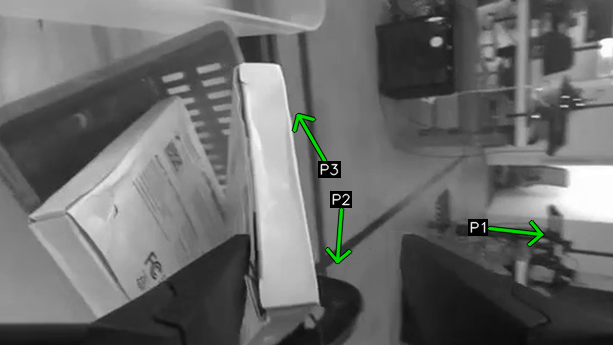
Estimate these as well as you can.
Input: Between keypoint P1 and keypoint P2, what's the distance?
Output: 1.91 metres
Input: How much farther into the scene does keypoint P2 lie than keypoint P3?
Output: 0.29 metres
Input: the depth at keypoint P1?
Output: 3.04 metres
